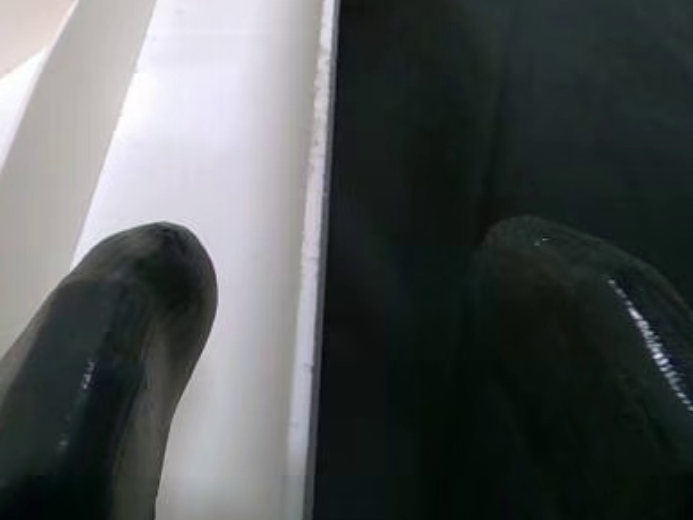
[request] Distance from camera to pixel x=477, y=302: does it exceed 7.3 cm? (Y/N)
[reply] Y.
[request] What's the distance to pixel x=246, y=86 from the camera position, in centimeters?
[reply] Approximately 19.0 cm.
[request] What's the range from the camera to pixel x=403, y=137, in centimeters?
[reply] Approximately 19.4 cm.
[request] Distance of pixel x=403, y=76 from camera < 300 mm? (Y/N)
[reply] Y.
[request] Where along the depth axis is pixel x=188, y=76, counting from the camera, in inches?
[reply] Approximately 7.6 in.
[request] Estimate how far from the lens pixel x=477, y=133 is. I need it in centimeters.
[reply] Approximately 19.6 cm.
